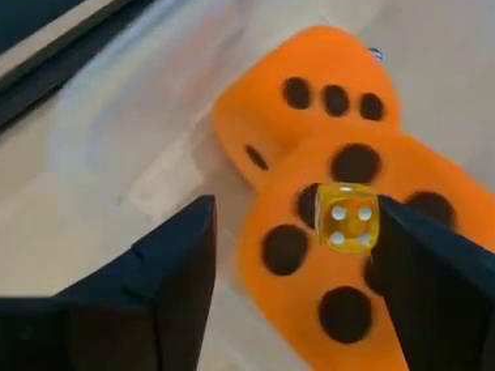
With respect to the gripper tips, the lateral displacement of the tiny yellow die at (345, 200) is 1.3 centimetres to the right.
